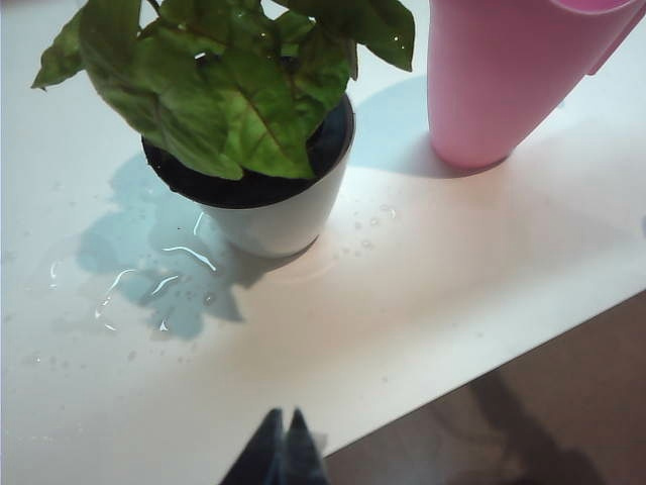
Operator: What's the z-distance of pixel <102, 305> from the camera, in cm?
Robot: About 37.4cm.
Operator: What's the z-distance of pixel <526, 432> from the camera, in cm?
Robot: About 34.2cm.
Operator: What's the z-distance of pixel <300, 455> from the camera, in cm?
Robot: About 8.2cm.
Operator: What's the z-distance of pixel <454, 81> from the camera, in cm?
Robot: About 34.5cm.
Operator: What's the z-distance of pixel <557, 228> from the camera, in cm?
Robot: About 42.3cm.
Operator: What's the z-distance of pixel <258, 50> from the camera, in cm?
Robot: About 21.1cm.
